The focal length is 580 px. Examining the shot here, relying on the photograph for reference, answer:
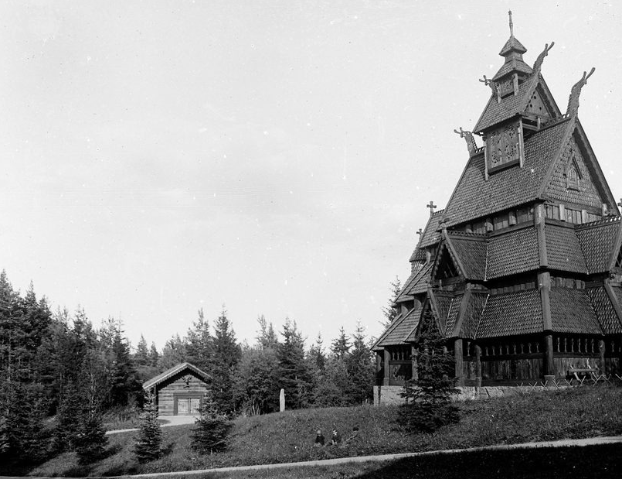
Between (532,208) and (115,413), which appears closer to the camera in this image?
(532,208)

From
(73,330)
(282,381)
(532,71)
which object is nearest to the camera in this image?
(532,71)

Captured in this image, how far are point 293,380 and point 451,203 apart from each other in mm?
17394

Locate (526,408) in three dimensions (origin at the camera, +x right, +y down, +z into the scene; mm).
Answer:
(8301, 6545, 22809)

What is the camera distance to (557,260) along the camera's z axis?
2880 cm

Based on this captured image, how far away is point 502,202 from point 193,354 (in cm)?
5143

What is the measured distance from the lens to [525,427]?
20687mm

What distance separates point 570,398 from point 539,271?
7293mm

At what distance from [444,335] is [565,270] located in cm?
648

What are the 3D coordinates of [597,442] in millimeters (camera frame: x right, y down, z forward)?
(8345, 5916, 17318)

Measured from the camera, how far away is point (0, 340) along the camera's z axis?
5020 cm

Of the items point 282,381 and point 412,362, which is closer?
point 412,362

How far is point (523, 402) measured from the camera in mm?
23695

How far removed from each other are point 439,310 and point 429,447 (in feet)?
33.8

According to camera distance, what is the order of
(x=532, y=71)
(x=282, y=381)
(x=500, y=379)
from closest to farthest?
1. (x=500, y=379)
2. (x=532, y=71)
3. (x=282, y=381)

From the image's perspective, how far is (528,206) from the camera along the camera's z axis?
30841mm

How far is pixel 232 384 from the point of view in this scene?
38.4 meters

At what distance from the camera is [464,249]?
3149 cm

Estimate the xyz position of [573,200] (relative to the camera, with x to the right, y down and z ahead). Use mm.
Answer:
(13959, -2077, 31879)

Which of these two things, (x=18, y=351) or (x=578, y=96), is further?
(x=18, y=351)

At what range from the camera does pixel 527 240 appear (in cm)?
3001

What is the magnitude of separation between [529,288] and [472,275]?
2.84 metres

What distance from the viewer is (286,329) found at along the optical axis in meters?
43.5
